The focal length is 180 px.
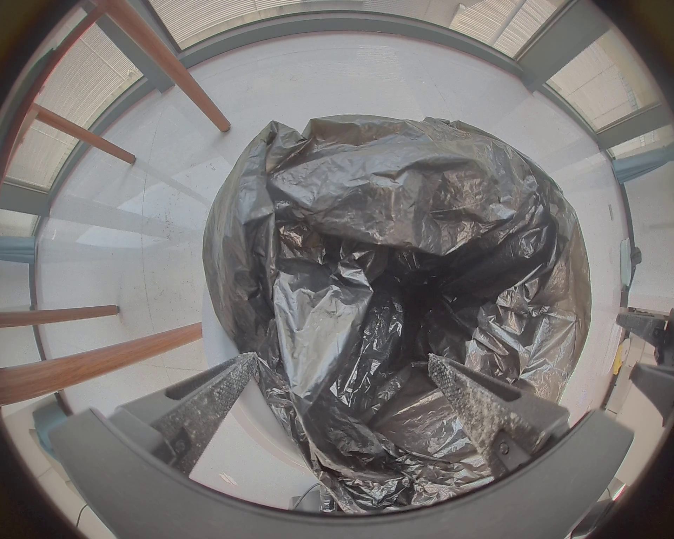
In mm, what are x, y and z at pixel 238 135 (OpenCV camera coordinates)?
(-199, -271, 290)

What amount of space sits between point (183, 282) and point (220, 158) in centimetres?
26.2

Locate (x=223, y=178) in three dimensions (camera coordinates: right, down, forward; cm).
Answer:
(-22.0, -17.8, 29.7)

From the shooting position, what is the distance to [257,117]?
0.290 meters

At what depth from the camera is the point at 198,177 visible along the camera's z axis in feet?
0.951

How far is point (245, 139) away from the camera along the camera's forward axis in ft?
0.957

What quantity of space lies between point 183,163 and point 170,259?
20.9 cm

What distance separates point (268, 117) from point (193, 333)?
0.427 metres

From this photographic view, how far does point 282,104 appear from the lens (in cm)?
29.1

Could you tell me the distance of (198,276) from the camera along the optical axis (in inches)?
12.11

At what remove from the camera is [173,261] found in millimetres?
304

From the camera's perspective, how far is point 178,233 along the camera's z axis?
11.81 inches

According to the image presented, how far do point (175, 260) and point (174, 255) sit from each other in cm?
1.0

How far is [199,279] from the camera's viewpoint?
0.308m

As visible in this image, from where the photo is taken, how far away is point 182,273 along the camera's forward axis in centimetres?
30.7

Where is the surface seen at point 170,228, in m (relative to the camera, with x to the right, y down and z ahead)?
(-0.352, -0.087, 0.297)
